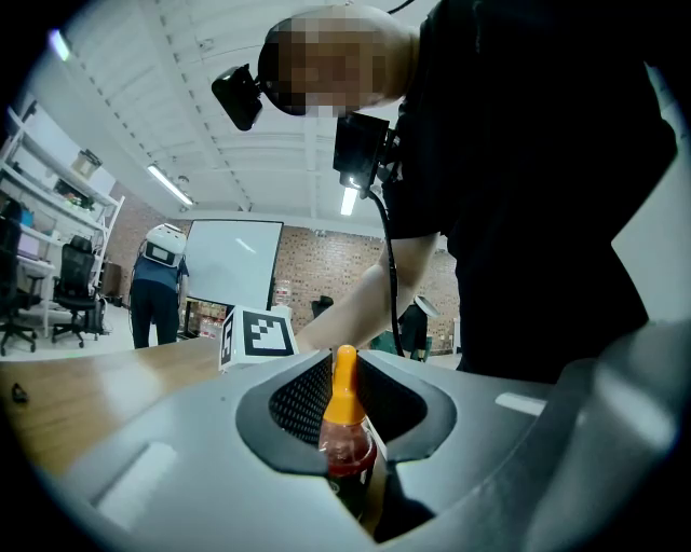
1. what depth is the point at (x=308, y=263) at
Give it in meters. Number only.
3.245
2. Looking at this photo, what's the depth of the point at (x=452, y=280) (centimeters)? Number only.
370.8
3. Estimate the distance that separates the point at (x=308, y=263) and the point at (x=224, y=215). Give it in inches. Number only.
92.9
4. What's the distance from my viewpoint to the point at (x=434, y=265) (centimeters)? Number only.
370.8
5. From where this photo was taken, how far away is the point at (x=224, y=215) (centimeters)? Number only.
315.6
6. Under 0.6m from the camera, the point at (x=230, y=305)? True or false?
false
